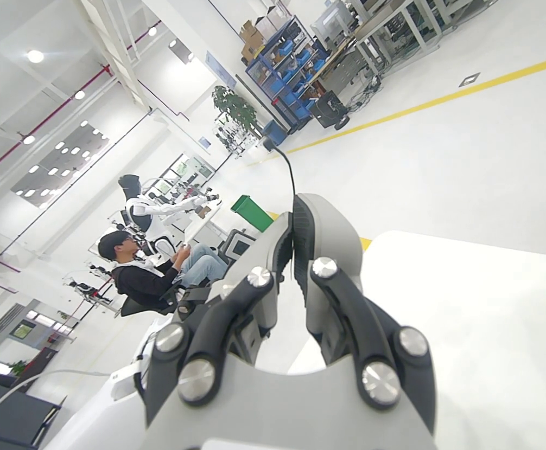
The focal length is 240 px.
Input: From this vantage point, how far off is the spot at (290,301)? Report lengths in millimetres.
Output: About 1762 mm
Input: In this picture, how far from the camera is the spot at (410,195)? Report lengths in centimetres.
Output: About 153.7 cm
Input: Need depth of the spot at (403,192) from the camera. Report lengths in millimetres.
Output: About 1605 mm
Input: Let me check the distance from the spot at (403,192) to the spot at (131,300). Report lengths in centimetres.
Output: About 228.5 cm
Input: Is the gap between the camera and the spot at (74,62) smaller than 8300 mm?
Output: Yes
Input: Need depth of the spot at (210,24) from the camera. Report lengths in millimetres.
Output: About 4556 mm
